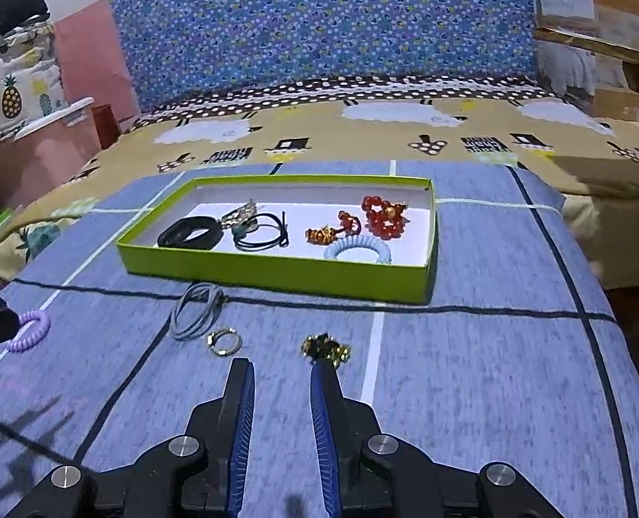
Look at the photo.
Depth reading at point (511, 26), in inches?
46.1
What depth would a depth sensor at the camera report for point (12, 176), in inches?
36.8
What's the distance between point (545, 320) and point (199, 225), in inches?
13.2
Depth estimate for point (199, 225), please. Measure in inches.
15.5
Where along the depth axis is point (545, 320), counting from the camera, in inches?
9.5
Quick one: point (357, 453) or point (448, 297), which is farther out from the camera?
point (448, 297)
